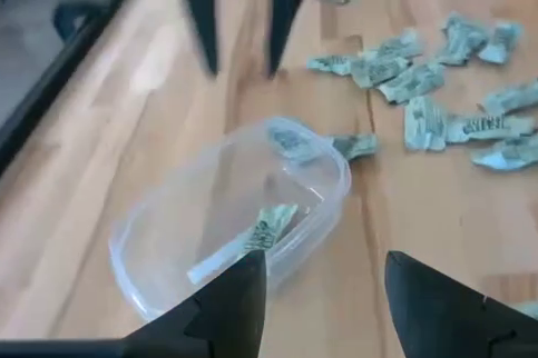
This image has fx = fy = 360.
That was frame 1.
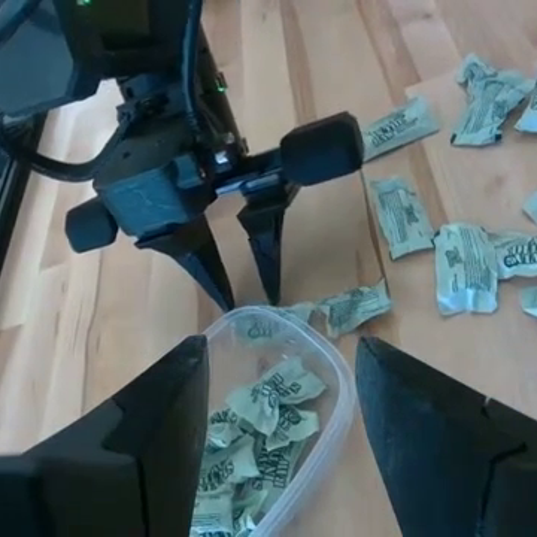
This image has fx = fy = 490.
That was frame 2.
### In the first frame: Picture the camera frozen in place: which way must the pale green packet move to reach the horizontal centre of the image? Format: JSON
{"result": "left"}

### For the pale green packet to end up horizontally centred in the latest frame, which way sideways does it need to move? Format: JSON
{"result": "left"}

